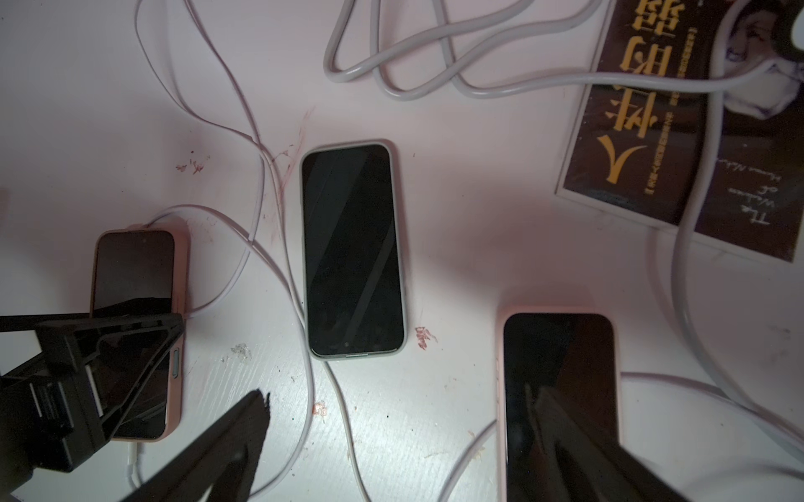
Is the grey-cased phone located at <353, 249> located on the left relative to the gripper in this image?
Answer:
Yes.
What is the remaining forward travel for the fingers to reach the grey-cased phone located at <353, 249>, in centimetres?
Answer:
About 12.7 cm.
